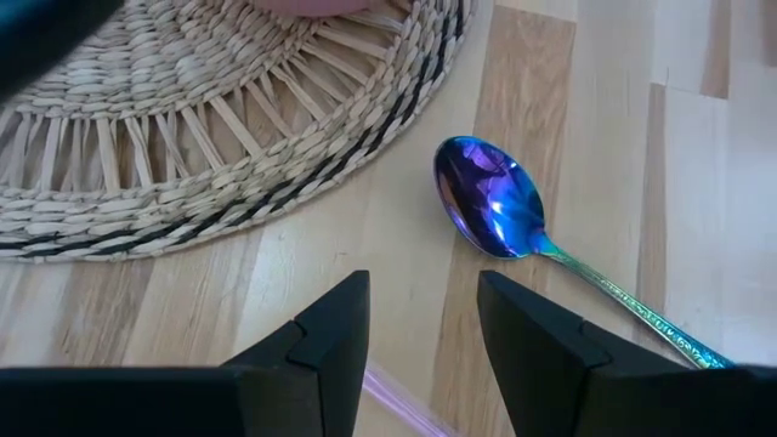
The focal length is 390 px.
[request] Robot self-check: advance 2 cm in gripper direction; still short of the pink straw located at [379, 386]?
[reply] Yes
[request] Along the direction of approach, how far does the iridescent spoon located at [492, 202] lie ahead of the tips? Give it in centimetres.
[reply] 6.1
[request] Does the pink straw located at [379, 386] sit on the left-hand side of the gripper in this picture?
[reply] Yes
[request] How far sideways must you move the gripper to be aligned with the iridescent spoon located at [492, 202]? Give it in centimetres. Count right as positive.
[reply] 3.2
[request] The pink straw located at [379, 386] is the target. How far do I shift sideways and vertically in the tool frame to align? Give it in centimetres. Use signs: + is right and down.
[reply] (-1.5, 6.7)
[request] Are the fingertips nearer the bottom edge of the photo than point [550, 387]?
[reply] No
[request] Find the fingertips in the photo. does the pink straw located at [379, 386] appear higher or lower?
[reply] Lower
